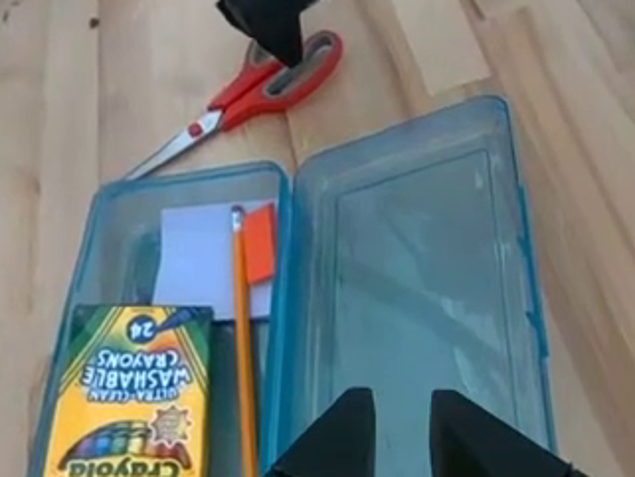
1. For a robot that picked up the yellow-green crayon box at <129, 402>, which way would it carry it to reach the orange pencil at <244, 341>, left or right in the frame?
right
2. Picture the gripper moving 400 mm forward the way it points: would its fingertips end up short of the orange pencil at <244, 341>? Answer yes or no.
no
